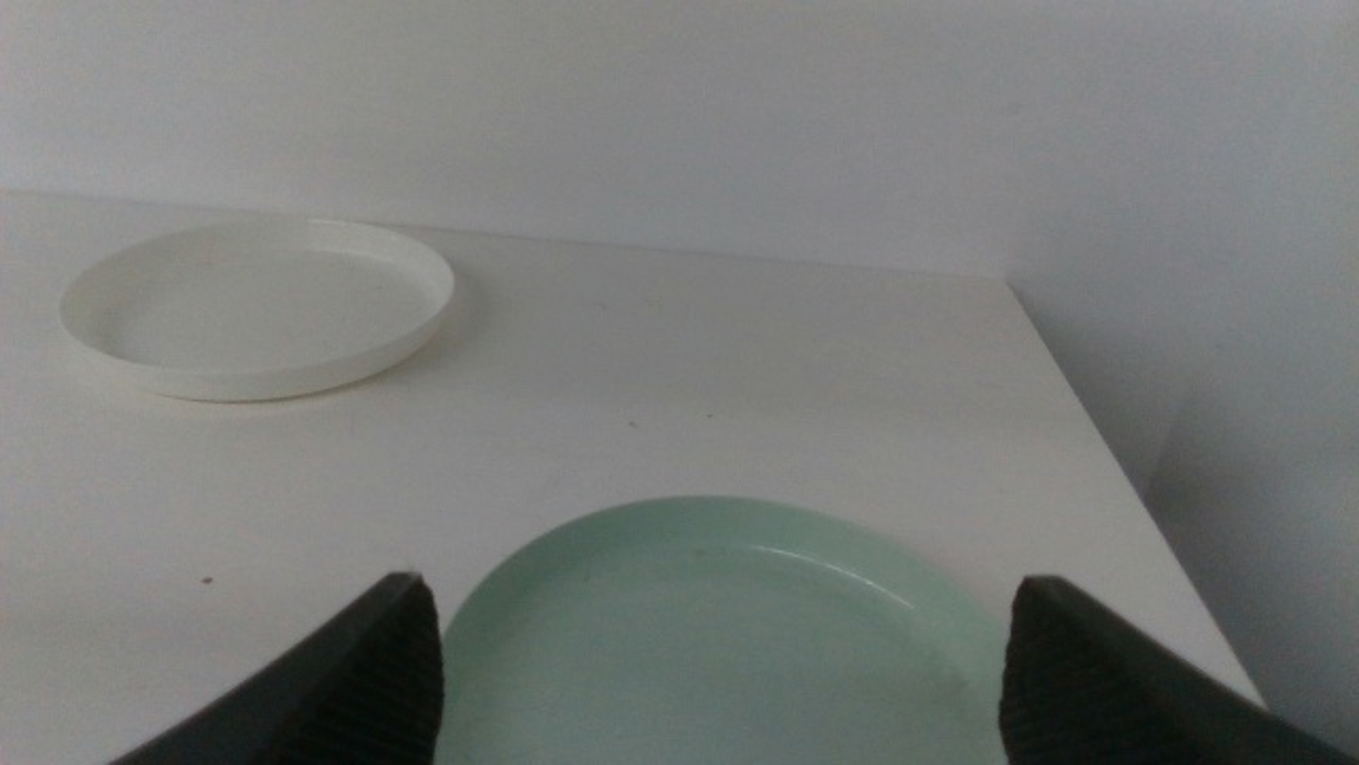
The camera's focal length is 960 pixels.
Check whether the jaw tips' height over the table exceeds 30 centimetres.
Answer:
No.
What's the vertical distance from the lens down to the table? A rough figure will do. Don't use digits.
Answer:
Twenty-four centimetres.
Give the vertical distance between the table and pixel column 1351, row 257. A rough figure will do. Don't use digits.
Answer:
Seven centimetres.
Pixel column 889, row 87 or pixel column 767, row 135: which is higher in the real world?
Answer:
Pixel column 889, row 87.
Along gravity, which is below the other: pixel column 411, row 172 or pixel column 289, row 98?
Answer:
Pixel column 411, row 172.
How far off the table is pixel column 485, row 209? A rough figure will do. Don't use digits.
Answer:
Two centimetres.
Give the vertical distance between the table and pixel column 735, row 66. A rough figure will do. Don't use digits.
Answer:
Thirteen centimetres.
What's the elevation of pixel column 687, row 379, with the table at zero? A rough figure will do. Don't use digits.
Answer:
Zero centimetres.
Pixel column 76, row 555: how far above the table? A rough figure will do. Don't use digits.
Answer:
Zero centimetres.
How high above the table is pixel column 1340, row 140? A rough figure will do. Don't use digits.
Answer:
Twelve centimetres.
